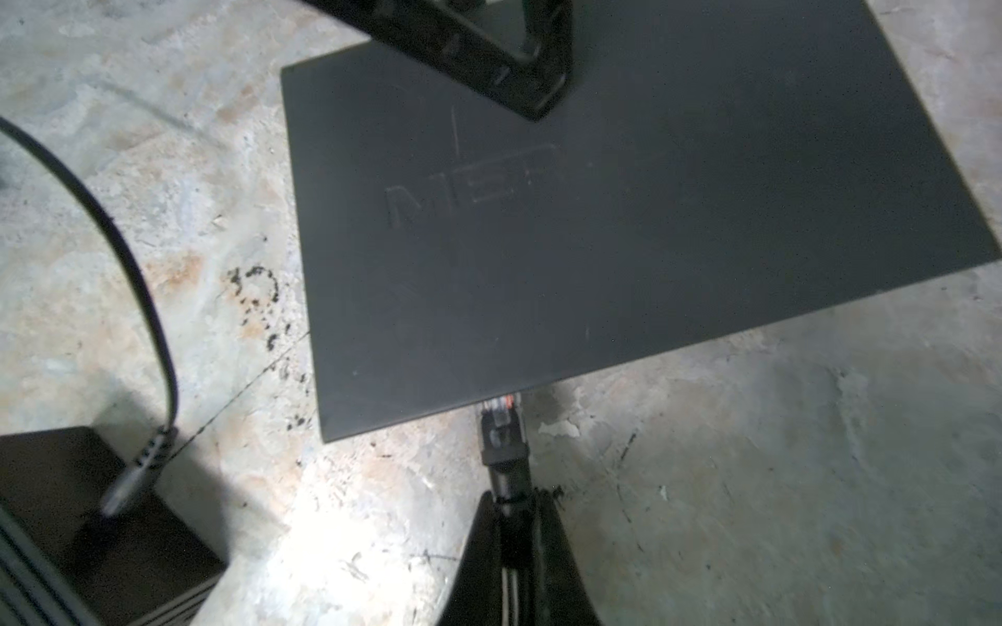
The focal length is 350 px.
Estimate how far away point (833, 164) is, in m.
0.09
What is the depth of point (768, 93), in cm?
9.7
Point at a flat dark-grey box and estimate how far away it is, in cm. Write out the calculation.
Position in the image: (624, 217)
Opposite edges: (302, 255), (913, 90)
Apparent span = √((913 − 302)² + (255 − 90)²) = 633 px
Physical span ≈ 16.9 cm
Depth = focal length × physical span ÷ apparent span = 350 × 16.9 ÷ 633 = 9.3 cm
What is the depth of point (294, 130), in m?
0.10
